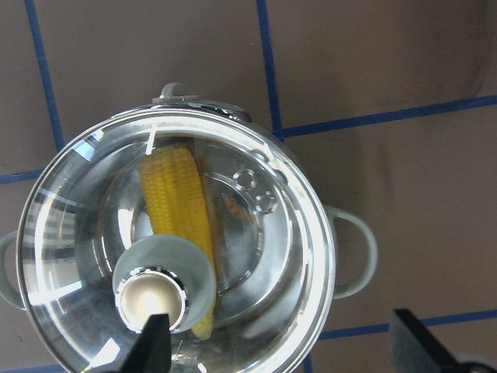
- Test item: indicate whether the corn at (169,179) is located left or right of the gripper. Format: JSON
- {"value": "left"}
- Would you need to slide right to line up with the pot at (175,210)? Format: JSON
- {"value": false}
- How much more must the gripper move forward for its fingers to be level with the corn at (169,179)? I need it in centimeters. Format: JSON
- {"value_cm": 14.6}
